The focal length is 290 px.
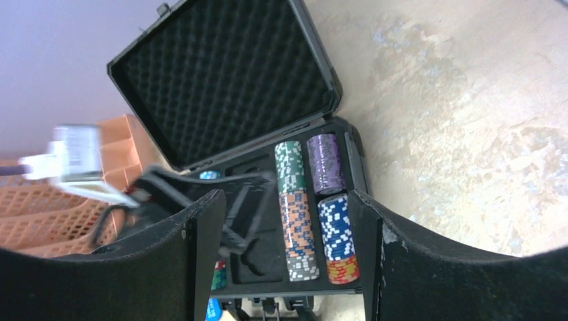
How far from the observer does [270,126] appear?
0.426 meters

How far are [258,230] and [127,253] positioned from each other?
13.36 inches

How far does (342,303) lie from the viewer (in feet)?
1.219

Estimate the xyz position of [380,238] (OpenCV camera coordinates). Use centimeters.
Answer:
(3.0, 2.5, 9.7)

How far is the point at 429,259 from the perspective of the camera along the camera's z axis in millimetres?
64

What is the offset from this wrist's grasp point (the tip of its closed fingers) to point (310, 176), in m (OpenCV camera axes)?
(0.028, 0.000, 0.221)

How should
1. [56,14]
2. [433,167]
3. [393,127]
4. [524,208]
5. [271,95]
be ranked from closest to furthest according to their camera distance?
[524,208]
[433,167]
[393,127]
[271,95]
[56,14]

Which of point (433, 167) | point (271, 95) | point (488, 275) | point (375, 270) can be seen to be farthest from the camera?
point (271, 95)

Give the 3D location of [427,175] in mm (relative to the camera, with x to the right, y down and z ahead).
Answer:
(163, 12, 342)

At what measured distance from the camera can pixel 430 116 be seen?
1.151 ft

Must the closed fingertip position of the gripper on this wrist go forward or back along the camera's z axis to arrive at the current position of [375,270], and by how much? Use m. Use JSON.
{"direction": "back", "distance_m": 0.047}

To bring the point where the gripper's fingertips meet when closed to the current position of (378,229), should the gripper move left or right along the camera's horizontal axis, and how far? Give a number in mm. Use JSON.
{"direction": "right", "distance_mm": 32}

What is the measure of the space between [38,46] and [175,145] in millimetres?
303

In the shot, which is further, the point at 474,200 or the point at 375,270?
the point at 474,200

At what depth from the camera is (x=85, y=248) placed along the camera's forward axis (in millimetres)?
636

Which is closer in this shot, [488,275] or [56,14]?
[488,275]

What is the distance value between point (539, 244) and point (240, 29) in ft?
1.340

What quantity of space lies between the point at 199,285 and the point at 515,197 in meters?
0.322

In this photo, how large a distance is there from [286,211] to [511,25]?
0.332 meters

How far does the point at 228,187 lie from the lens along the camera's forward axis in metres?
0.256

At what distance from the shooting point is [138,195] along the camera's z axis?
0.217 m

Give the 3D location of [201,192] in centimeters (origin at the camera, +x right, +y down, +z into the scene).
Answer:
(-7.1, 2.2, 23.6)

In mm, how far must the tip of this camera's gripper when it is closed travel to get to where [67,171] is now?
160

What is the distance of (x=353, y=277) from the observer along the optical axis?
1.015 ft

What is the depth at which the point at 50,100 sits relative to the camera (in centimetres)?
60.8

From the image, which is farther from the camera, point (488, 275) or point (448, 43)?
point (448, 43)

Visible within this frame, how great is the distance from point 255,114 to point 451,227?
0.292 meters
